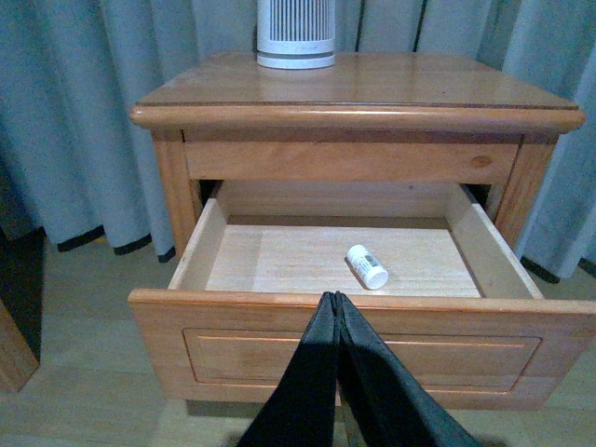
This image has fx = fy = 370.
Quick one: depth of the spot at pixel (250, 262)?
A. 13cm
B. 7cm
C. 25cm
D. 48cm
D
Now determine: the open drawer near (278, 260) or the spot at pixel (162, 344), which is farther from the camera?
A. the spot at pixel (162, 344)
B. the open drawer near (278, 260)
B
camera to the spot at pixel (499, 47) distance pls
A. 66cm
B. 132cm
A
What depth does the camera see the spot at pixel (475, 205) at?
A. 33cm
B. 46cm
C. 24cm
B
dist the spot at pixel (499, 47) to the spot at pixel (250, 262)?
A. 59cm
B. 109cm
A
Tell me the distance from the camera to the spot at pixel (331, 339).
A. 8cm
B. 6cm
A
How far back from the lens is the spot at pixel (49, 370)?
A. 67cm
B. 99cm
A
